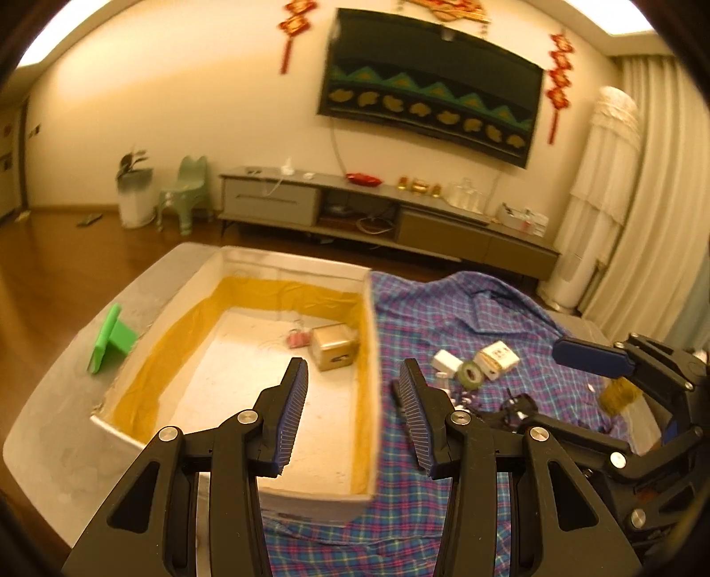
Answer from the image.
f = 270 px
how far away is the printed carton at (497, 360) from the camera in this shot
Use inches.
15.6
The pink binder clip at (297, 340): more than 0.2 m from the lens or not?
yes
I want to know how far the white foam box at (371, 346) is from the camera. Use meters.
0.257
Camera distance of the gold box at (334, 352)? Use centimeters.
35.0
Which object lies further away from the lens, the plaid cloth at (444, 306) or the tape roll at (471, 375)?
plaid cloth
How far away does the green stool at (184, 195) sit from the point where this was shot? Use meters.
1.504
